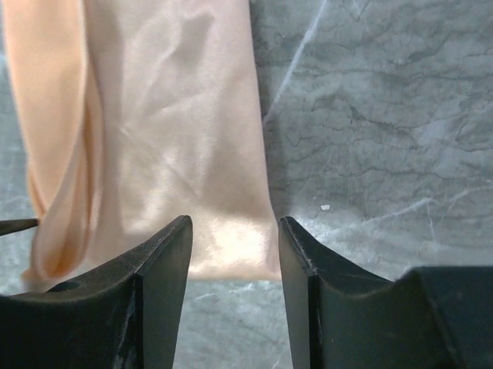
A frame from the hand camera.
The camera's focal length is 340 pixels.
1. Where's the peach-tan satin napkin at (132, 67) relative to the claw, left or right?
Left
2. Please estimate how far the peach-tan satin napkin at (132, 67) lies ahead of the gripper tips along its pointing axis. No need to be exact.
98 millimeters
